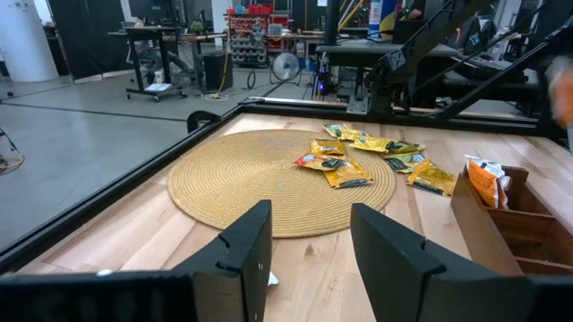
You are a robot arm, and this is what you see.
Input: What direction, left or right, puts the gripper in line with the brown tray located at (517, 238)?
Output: right
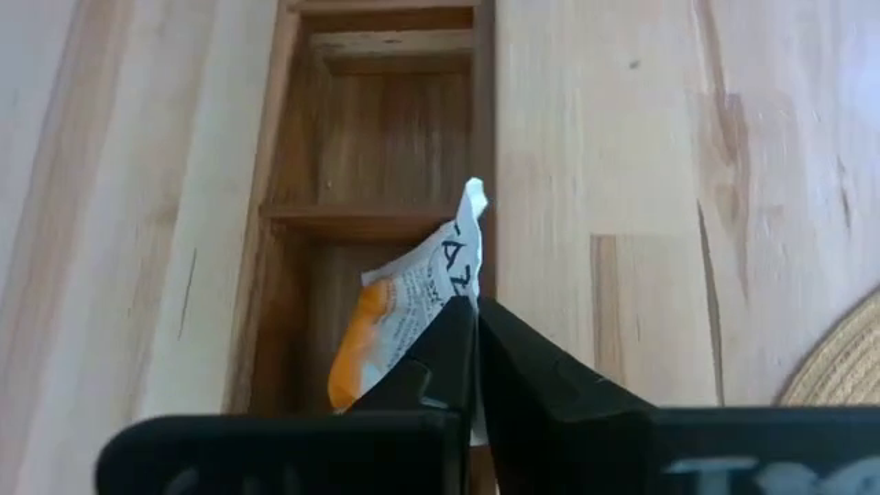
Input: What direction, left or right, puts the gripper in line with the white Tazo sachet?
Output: left
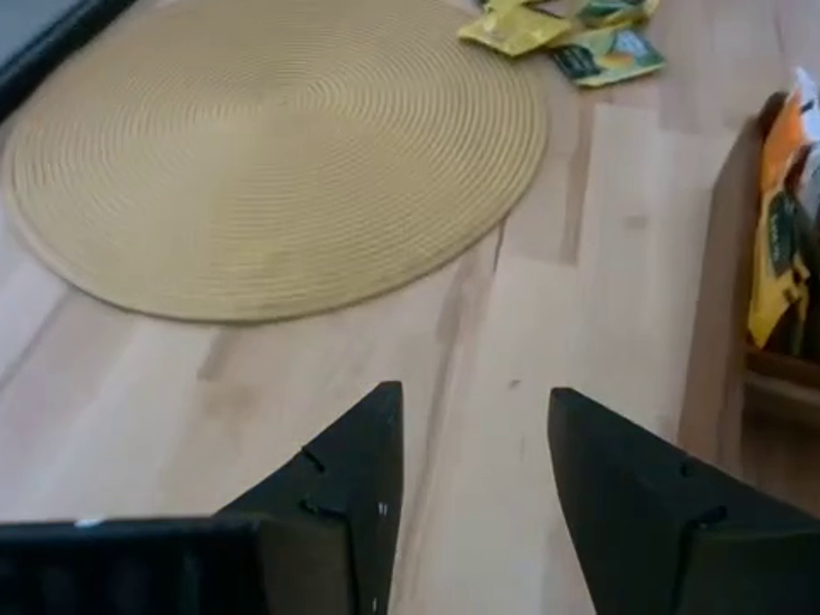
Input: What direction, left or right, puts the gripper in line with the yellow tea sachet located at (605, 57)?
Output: right
